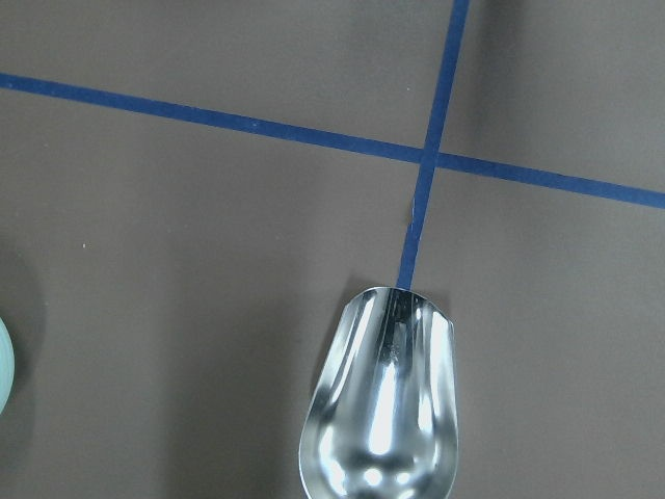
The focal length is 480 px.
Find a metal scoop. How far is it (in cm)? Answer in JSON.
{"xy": [379, 431], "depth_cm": 29.9}
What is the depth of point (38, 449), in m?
0.34
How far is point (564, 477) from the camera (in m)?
0.33
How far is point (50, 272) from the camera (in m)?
0.33
